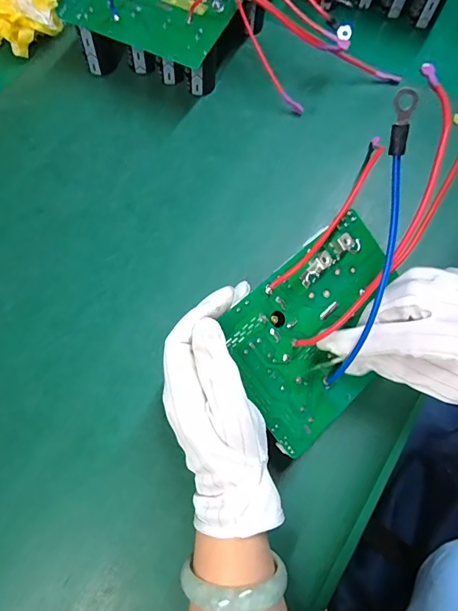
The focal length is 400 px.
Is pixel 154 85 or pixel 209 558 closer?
pixel 209 558

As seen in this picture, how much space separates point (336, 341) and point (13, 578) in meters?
0.295

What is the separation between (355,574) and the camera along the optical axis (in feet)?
1.232

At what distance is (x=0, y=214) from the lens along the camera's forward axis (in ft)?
1.258

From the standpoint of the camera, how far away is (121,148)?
0.420m

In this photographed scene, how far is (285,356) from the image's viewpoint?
0.931 feet

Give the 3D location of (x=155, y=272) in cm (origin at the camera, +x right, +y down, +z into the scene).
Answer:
(-6.9, -3.0, 37.4)

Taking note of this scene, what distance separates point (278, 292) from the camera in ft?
0.943

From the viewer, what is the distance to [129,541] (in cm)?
29.7

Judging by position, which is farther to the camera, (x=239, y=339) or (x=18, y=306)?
(x=18, y=306)

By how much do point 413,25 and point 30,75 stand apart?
0.445 meters

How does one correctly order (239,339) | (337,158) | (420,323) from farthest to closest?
(337,158) > (239,339) > (420,323)

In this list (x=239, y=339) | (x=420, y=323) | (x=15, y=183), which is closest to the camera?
(x=420, y=323)

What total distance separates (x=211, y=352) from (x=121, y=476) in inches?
5.94

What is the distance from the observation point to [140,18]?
41.9 cm

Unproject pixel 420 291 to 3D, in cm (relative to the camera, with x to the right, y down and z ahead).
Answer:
(11.2, -0.7, 24.7)

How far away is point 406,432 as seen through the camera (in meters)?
0.328

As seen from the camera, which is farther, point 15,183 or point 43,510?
point 15,183

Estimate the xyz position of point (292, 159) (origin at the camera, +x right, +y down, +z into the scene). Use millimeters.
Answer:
(65, -150, 436)

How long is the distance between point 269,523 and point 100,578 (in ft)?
0.486

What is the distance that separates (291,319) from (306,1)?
0.330m

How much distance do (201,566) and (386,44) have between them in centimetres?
57.6

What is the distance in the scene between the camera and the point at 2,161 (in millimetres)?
403
